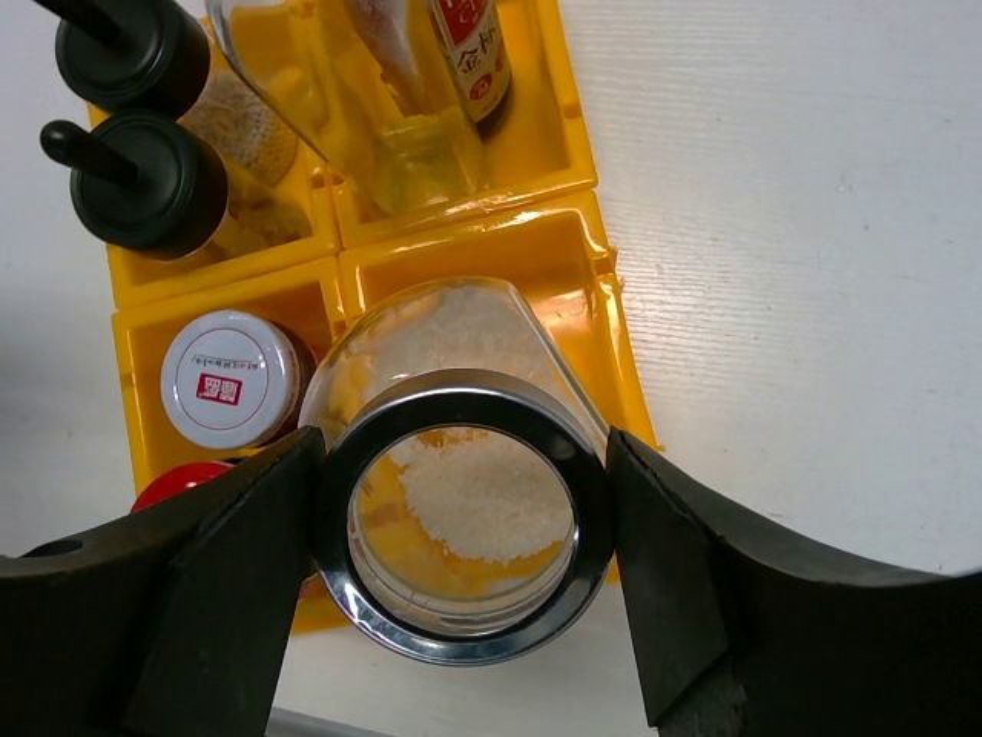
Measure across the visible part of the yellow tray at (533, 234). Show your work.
True size ≈ 23.8 cm
Opposite edges: (113, 289), (601, 219)
Size in pixels = √((601 - 113)² + (289 - 219)²) = 493 px
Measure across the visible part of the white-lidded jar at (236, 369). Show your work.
True size ≈ 5.9 cm
Opposite edges: (212, 448), (253, 316)
Size in pixels = √((253 - 212)² + (448 - 316)²) = 138 px
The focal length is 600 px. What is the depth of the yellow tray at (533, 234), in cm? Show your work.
Depth = focal length × true size / size in pixels = 600 × 23.8 / 493 = 29.0 cm
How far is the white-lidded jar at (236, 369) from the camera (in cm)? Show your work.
Depth = focal length × true size / size in pixels = 600 × 5.9 / 138 = 25.7 cm
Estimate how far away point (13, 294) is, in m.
0.393
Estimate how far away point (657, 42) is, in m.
0.339
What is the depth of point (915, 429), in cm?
30.4
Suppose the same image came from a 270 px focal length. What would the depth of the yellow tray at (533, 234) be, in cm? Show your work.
Depth = focal length × true size / size in pixels = 270 × 23.8 / 493 = 13.0 cm
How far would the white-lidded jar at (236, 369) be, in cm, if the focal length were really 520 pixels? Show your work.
Depth = focal length × true size / size in pixels = 520 × 5.9 / 138 = 22.2 cm
